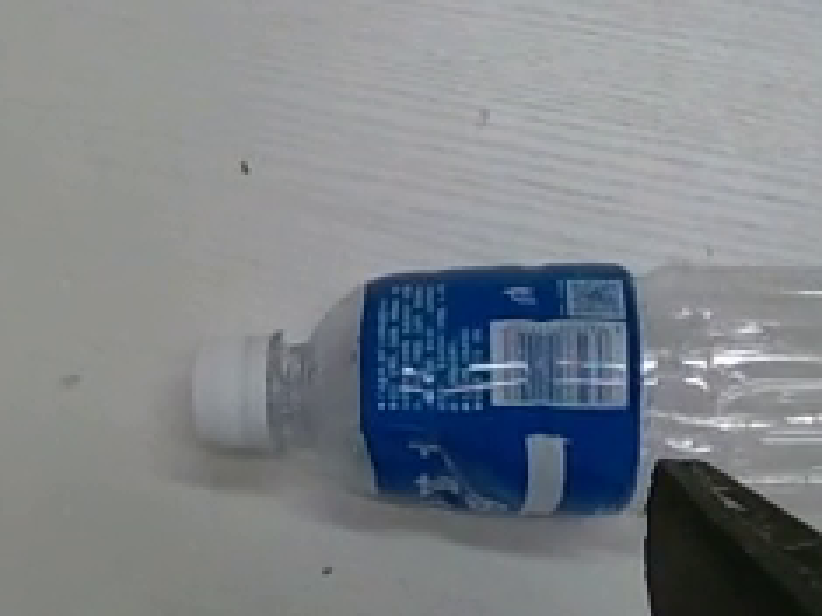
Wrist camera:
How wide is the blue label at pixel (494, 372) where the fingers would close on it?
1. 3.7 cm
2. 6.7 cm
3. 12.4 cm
2.
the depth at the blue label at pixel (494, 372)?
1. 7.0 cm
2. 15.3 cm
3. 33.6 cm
3.
